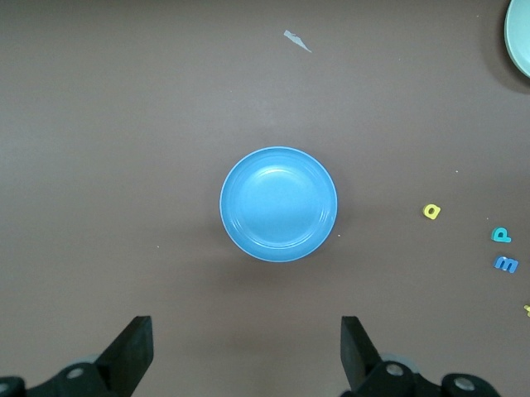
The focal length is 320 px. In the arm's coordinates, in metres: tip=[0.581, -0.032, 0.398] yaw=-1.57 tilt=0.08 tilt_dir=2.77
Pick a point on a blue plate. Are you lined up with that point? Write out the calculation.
Blue plate: pixel (278, 193)
Spot straight below the gripper: (268, 199)
Error right in the image ≈ 0.018 m
Error up in the image ≈ 0.009 m
Image right, in the arm's axes = (cos(yaw), sin(yaw)) = (cos(-1.57), sin(-1.57)) = (0.001, -1.000)
Image up, in the arm's axes = (-sin(yaw), cos(yaw)) = (1.000, 0.001)
Move = error right × image right + error up × image up = 0.018 × (0.001, -1.000) + 0.009 × (1.000, 0.001) = (0.009, -0.018) m
New position = tip + move = (0.581, -0.032) + (0.009, -0.018) = (0.590, -0.050) m
Length of the move = √(0.009² + (-0.018)²) = 0.02012 m
Lined up (within 0.02 m)? 0.02012 ≥ 0.02, so no
